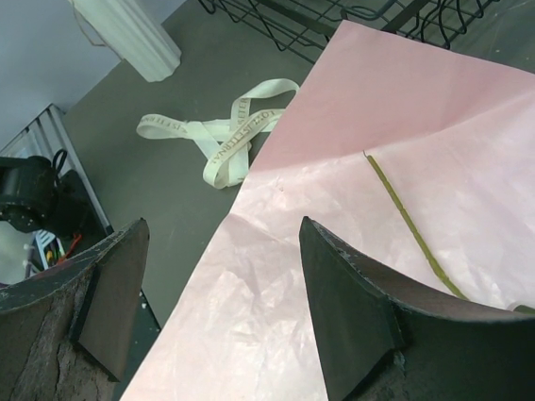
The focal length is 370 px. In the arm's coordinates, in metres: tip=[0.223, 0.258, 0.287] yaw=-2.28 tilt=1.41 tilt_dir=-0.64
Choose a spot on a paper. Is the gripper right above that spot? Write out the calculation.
Paper: pixel (443, 118)
Where the gripper would land: (335, 321)
Error right in the picture: about 0.144 m
Error up in the picture: about 0.190 m
Picture right, in the arm's axes = (cos(yaw), sin(yaw)) = (cos(-2.28), sin(-2.28)) = (-0.651, -0.759)
Picture up, in the arm's axes = (-sin(yaw), cos(yaw)) = (0.759, -0.651)
Move = error right * picture right + error up * picture up = 0.144 * (-0.651, -0.759) + 0.190 * (0.759, -0.651) = (0.050, -0.233) m
New position = tip + move = (0.223, 0.258) + (0.050, -0.233) = (0.273, 0.025) m
Distance to move = sqrt(0.050^2 + (-0.233)^2) = 0.238 m
Lined up (within 0.02 m)? 0.238 >= 0.02, so no
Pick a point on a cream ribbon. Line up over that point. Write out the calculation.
Cream ribbon: pixel (224, 139)
Where the gripper would land: (335, 321)
Error right in the picture: about -0.120 m
Error up in the picture: about 0.249 m
Picture right, in the arm's axes = (cos(yaw), sin(yaw)) = (cos(-2.28), sin(-2.28)) = (-0.651, -0.759)
Picture up, in the arm's axes = (-sin(yaw), cos(yaw)) = (0.759, -0.651)
Move = error right * picture right + error up * picture up = -0.120 * (-0.651, -0.759) + 0.249 * (0.759, -0.651) = (0.267, -0.071) m
New position = tip + move = (0.223, 0.258) + (0.267, -0.071) = (0.490, 0.187) m
Distance to move = sqrt(0.267^2 + (-0.071)^2) = 0.276 m
Lined up before moving (within 0.02 m)? 0.276 >= 0.02, so no
